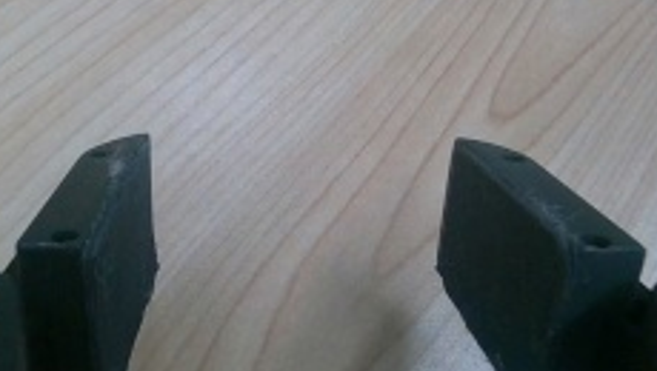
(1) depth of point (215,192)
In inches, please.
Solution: Looks like 4.9 in.
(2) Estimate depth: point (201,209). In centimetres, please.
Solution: 12.2 cm.
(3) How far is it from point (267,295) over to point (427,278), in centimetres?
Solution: Roughly 3.1 cm in a straight line.
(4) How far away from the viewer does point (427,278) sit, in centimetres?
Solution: Estimated at 12.3 cm.
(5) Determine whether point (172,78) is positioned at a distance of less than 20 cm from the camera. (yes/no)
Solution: Yes.
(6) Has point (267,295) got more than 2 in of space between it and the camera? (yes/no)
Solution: Yes.
